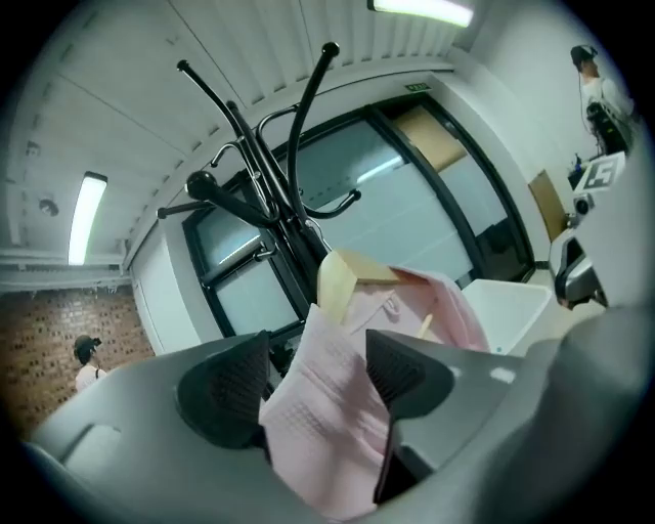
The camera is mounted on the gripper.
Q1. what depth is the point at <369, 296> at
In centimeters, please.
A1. 16.4 centimeters.

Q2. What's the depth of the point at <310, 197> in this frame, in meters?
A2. 1.434 meters.

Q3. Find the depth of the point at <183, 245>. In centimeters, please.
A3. 142.3 centimeters.

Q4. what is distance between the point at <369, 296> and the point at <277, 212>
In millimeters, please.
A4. 152 millimeters.

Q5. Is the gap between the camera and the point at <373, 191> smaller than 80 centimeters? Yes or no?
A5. No.

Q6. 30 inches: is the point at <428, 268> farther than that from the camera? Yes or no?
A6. Yes.

